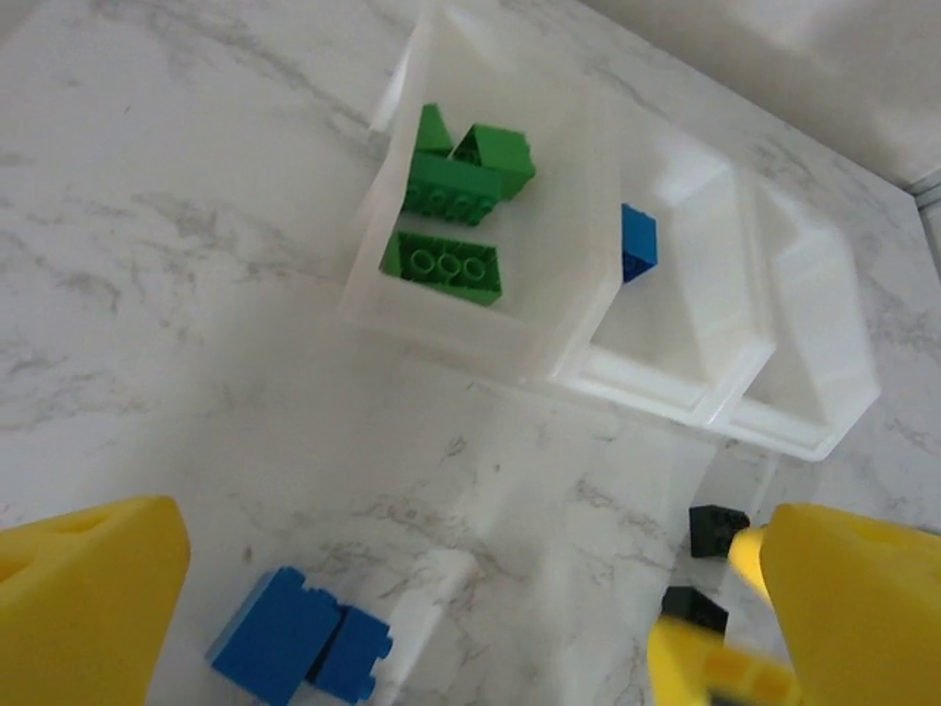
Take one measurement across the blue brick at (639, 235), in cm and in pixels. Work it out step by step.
True span ~ 4.5 cm
Edge pixels: (639, 211), (639, 275)
Span in the image = 275 - 211 = 64 px
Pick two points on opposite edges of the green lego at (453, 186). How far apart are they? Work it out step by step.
True span ~ 3.4 cm
Edge pixels: (447, 219), (459, 161)
Span in the image = sqrt((459 - 447)**2 + (219 - 161)**2) = 59 px
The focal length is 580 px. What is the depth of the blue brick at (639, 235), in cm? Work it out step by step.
Distance = focal length * true span / span in the image = 580 * 4.5 / 64 = 40.8 cm
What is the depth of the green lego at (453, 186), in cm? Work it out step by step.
Distance = focal length * true span / span in the image = 580 * 3.4 / 59 = 33.4 cm
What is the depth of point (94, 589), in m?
0.075
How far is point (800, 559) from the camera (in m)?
0.085
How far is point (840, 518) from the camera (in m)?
0.083
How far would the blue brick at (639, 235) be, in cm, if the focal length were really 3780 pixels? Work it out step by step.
Distance = focal length * true span / span in the image = 3780 * 4.5 / 64 = 265.8 cm
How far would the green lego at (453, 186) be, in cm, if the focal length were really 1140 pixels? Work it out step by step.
Distance = focal length * true span / span in the image = 1140 * 3.4 / 59 = 65.7 cm
